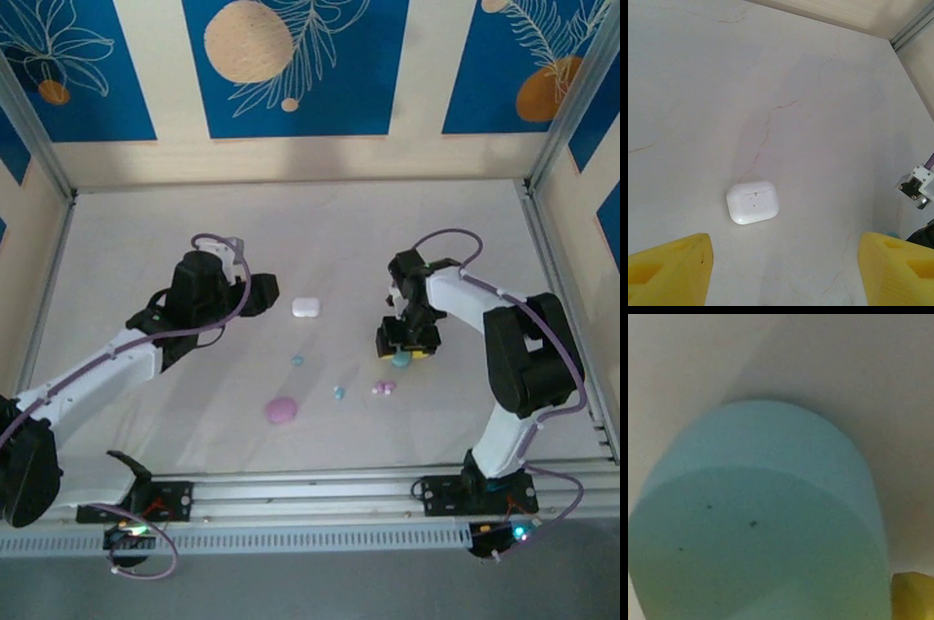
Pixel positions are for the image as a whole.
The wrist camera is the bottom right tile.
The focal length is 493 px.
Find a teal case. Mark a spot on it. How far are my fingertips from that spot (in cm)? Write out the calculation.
Where the fingertips would meet: at (757, 594), depth ≈ 9.4 cm
Teal case: at (759, 606), depth ≈ 7.7 cm
Forward = object depth − fingertip depth = 7.7 − 9.4 = -1.7 cm
Right of the fingertips ≈ 0.0 cm
Down from the fingertips ≈ -0.4 cm
Distance = √(forward² + right² + down²) = √((-1.7)² + 0.0² + (-0.4)²) = 1.7 cm
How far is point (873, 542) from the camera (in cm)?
6.8
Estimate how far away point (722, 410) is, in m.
0.082
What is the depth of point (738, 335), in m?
0.080
